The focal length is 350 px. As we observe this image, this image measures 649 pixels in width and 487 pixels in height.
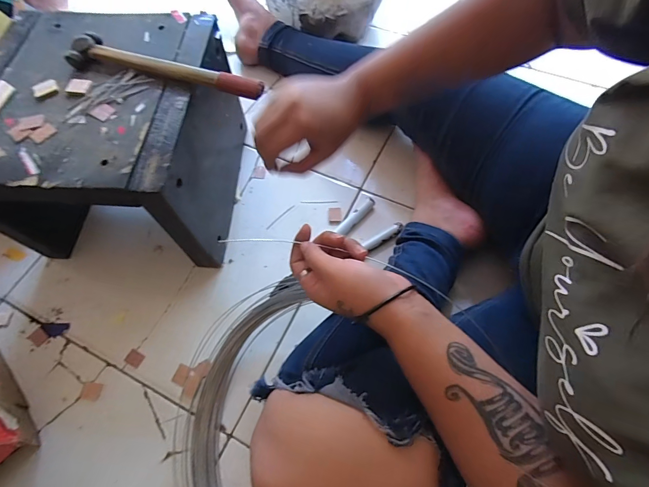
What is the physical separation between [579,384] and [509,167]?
31.0 cm

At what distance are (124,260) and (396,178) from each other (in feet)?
1.495

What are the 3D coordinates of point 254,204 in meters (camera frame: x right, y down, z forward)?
(-0.115, -0.064, 0.575)

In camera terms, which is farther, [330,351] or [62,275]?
[62,275]

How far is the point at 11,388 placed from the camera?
44.7 centimetres

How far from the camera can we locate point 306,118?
309 millimetres

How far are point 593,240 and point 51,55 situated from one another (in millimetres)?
593

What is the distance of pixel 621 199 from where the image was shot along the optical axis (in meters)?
0.189

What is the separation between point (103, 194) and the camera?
0.349 meters

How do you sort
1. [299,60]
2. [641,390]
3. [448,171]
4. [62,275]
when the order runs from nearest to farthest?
[641,390], [448,171], [62,275], [299,60]

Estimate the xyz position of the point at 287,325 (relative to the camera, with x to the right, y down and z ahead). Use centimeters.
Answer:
(-5.2, 11.6, 49.5)

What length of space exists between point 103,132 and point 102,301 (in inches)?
10.29

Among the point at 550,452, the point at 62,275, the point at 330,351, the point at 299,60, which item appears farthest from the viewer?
the point at 299,60

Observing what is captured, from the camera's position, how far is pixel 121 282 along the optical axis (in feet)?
1.716

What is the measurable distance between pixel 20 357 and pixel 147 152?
36.4 centimetres

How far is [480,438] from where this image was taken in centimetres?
24.9

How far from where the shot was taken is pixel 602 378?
0.180m

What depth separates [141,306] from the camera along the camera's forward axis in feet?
1.664

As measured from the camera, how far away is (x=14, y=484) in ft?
1.388

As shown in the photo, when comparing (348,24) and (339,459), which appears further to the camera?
(348,24)

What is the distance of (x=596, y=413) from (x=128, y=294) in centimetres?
54.5

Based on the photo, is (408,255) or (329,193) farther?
(329,193)

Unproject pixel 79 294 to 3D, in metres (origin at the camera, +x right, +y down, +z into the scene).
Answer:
(-0.362, 0.075, 0.518)
